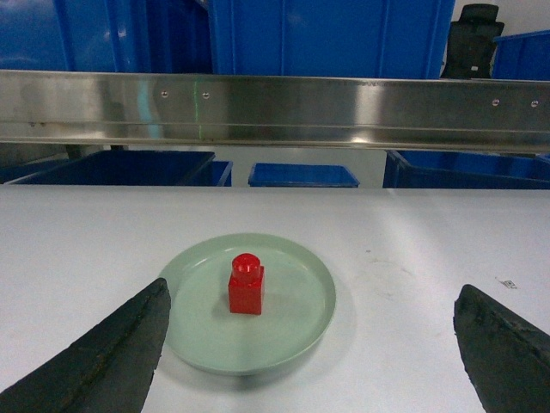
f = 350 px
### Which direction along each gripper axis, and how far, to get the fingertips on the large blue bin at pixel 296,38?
8 millimetres right; 46 millimetres up; 429 millimetres forward

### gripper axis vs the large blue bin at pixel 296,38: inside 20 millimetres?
no

